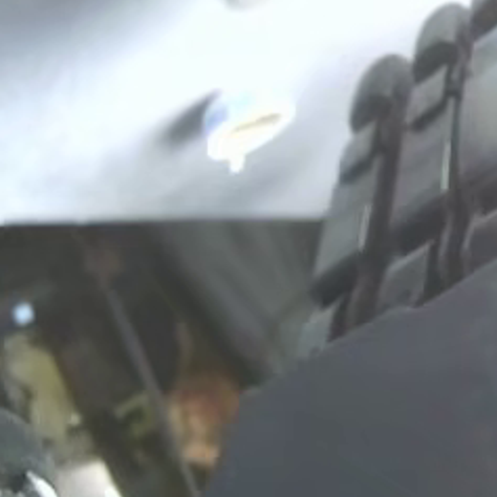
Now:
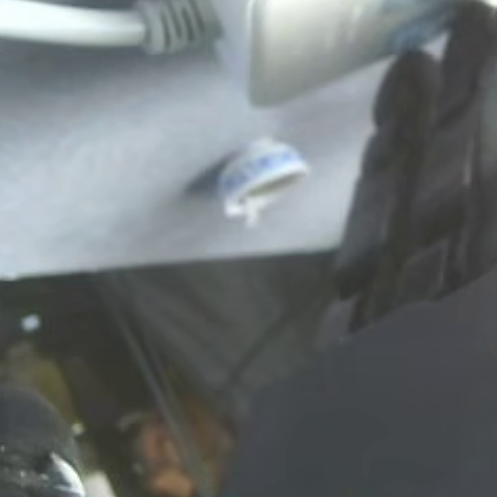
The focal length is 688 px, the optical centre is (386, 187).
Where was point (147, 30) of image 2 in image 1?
out of view
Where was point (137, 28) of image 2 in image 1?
out of view
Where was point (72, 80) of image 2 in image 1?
out of view
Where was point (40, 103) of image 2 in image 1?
[23, 14]
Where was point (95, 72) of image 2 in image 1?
out of view
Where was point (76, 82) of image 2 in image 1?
out of view
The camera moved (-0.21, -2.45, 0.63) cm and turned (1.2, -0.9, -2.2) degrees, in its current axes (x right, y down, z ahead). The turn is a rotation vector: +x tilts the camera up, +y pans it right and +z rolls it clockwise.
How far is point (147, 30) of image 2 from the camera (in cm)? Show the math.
Match in image 1: out of view, so can't triangulate
Estimated depth: about 14.4 cm
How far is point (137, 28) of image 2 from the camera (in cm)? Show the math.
Match in image 1: out of view, so can't triangulate
Estimated depth: about 14.2 cm
